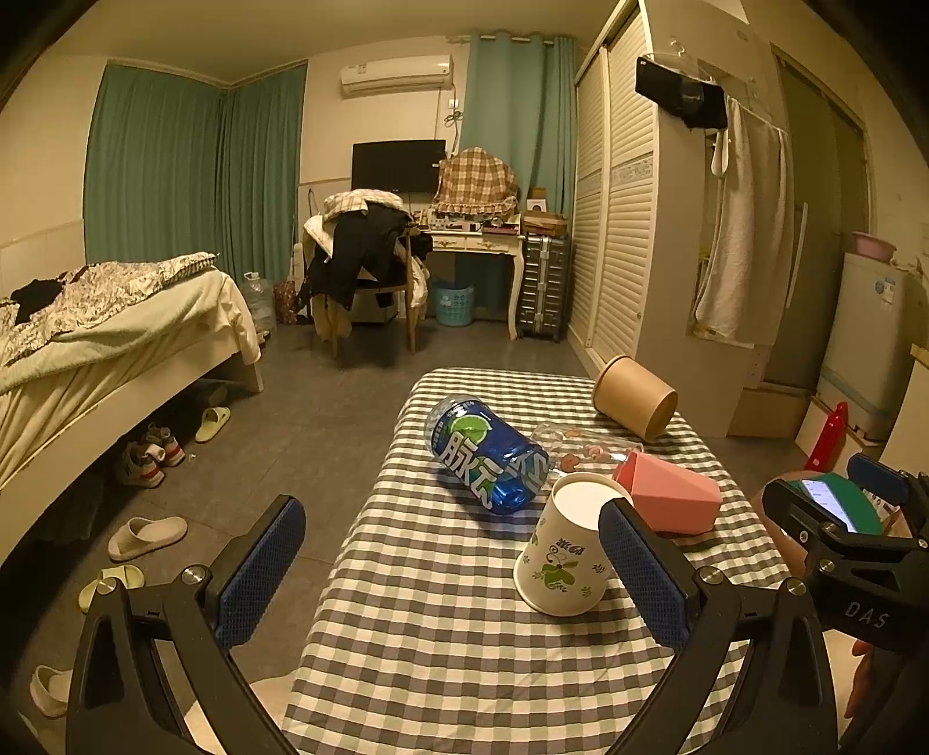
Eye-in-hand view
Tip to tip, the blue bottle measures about 12.5 cm.
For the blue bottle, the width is 6.1 cm.
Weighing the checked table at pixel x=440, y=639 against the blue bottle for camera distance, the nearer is the checked table.
